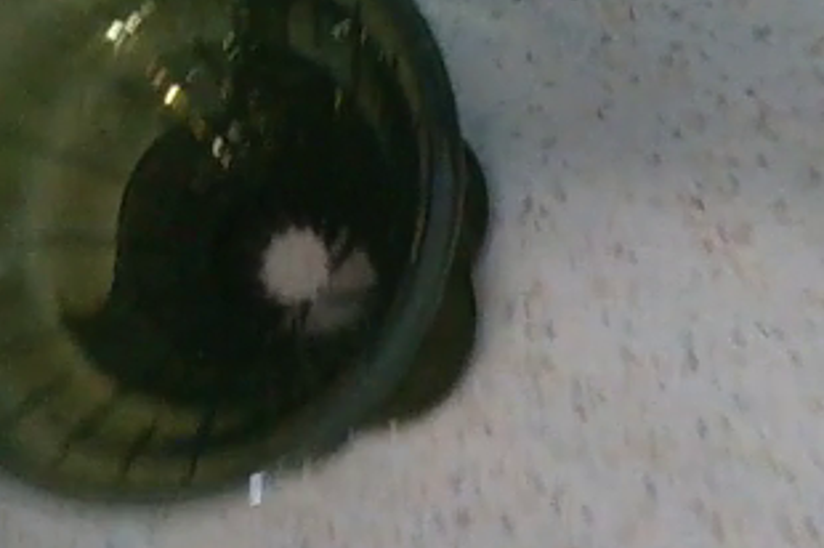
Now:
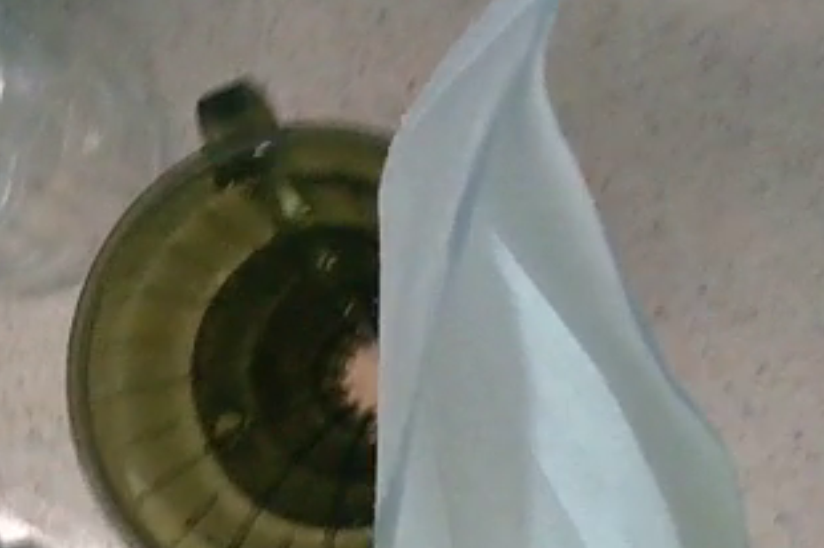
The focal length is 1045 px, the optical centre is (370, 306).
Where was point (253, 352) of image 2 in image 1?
moved
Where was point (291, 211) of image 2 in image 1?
moved
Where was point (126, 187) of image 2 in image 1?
out of view
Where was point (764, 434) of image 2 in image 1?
out of view
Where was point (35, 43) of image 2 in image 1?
out of view
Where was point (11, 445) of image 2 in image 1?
out of view
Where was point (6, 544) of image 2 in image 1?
out of view
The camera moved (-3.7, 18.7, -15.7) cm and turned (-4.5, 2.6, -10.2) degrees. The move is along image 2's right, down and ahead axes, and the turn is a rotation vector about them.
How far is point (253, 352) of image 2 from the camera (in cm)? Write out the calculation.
Same point in image 1: it moved, so can't triangulate
Estimated depth ≈ 26.2 cm
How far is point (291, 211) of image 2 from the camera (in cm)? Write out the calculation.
Same point in image 1: it moved, so can't triangulate
Estimated depth ≈ 23.9 cm
